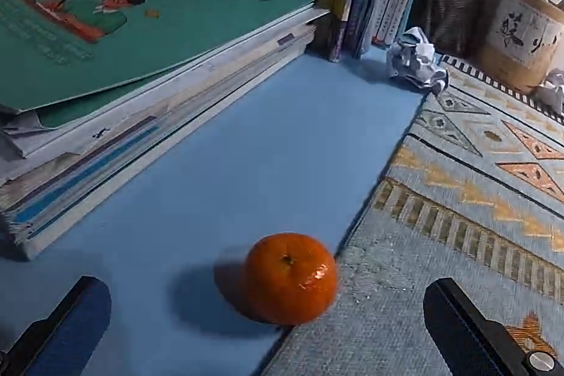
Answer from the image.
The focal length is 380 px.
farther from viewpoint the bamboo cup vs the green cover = The bamboo cup.
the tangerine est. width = 1.5 inches.
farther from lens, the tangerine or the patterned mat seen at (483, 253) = The patterned mat.
